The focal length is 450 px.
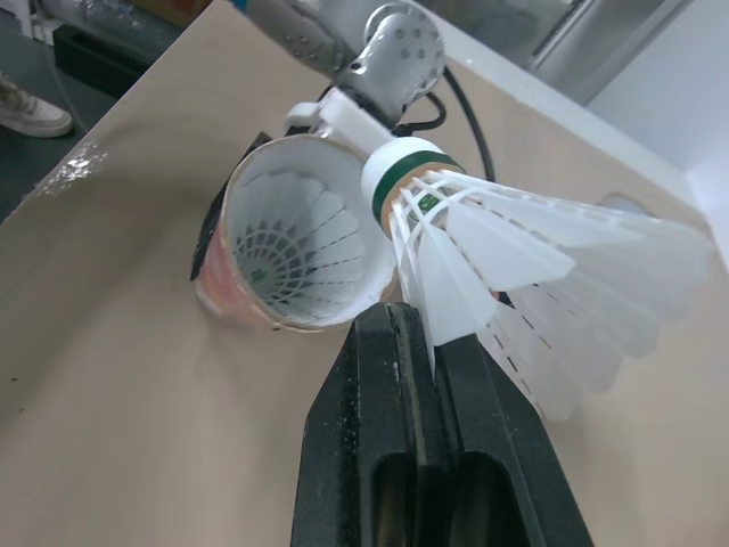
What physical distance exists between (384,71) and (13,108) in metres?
1.049

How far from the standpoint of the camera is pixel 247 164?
0.169 m

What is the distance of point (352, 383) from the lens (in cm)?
6.7

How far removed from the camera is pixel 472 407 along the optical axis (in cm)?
6.1

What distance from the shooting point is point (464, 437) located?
5.8 cm

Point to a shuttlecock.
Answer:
[286,245]

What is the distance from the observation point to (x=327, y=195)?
0.216 metres

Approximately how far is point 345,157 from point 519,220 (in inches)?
4.93

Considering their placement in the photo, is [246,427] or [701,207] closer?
[246,427]

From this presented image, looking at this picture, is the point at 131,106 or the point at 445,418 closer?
the point at 445,418

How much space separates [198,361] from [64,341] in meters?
0.064

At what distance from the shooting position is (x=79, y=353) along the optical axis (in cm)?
21.4

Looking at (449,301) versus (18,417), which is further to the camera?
(18,417)

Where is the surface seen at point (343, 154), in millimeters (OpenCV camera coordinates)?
(-10, -54, 199)

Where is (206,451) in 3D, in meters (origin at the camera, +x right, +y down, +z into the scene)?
(-0.080, 0.089, 0.221)

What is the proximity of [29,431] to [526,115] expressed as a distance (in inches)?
24.38

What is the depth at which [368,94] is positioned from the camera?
23.1cm

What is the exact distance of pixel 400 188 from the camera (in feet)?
0.374
